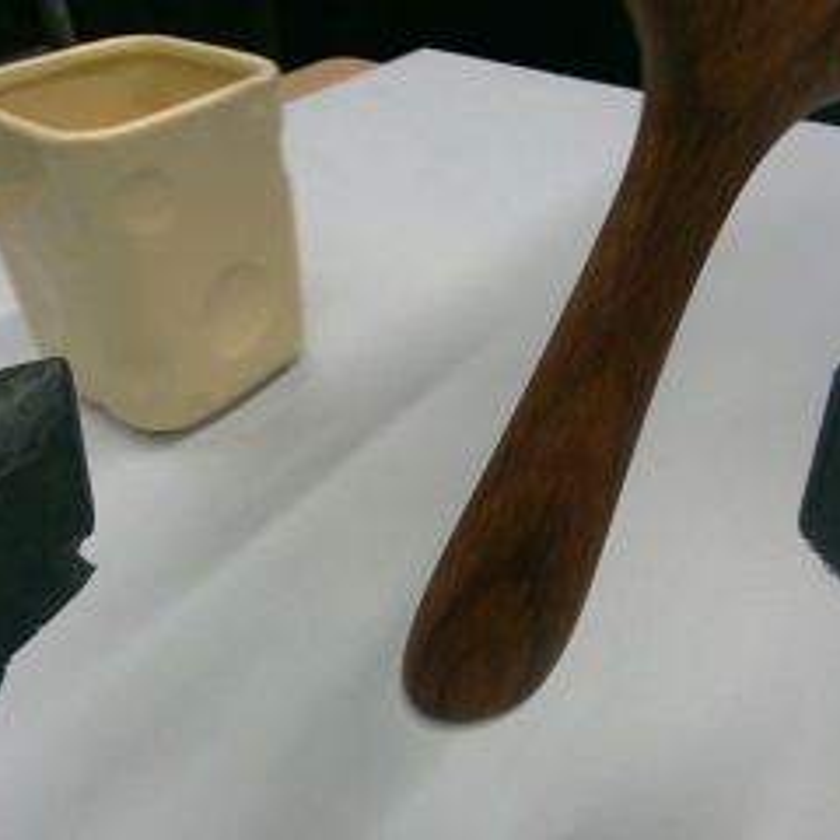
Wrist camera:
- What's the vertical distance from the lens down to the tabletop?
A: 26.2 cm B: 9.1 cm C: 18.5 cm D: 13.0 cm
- C
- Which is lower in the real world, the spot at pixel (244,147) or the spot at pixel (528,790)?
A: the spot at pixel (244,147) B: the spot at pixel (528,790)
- B
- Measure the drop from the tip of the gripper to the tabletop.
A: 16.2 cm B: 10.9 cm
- B
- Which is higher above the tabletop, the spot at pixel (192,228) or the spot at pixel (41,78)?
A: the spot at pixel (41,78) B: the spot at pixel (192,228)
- A
